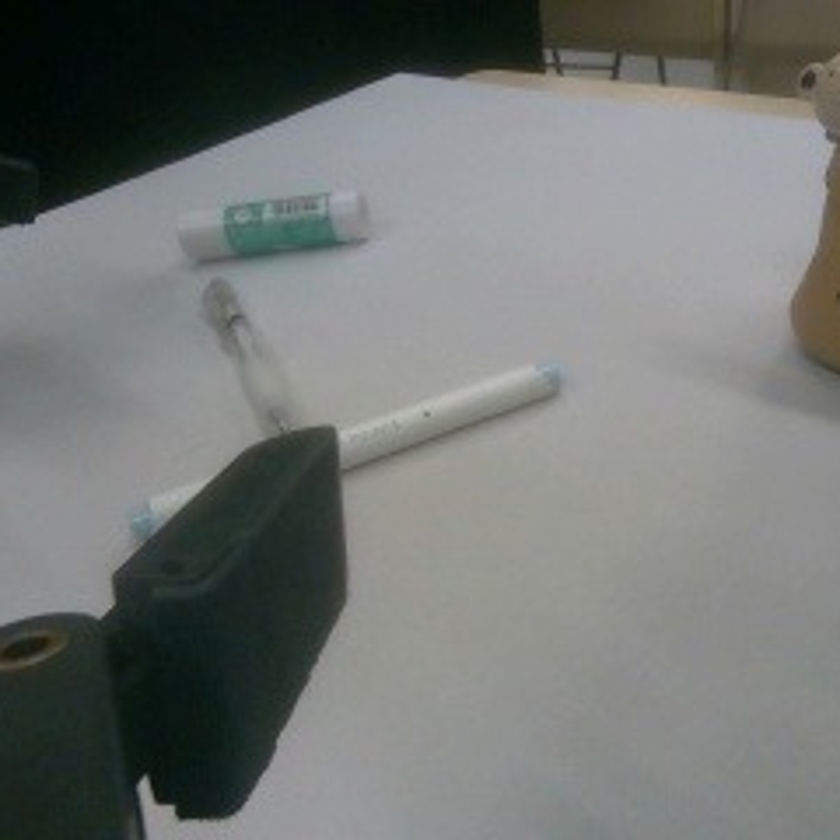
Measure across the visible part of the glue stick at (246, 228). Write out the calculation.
Physical span ≈ 10.0 cm
Opposite edges: (179, 236), (367, 214)
Span in the image = sqrt((367 - 179)^2 + (236 - 214)^2) = 189 px
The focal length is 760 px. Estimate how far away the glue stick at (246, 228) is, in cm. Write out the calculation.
Depth = focal length * physical span / span in the image = 760 * 10.0 / 189 = 40.2 cm
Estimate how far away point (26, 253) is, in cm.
44.2
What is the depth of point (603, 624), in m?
0.194
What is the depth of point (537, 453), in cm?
24.9
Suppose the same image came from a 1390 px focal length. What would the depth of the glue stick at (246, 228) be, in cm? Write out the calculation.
Depth = focal length * physical span / span in the image = 1390 * 10.0 / 189 = 73.5 cm
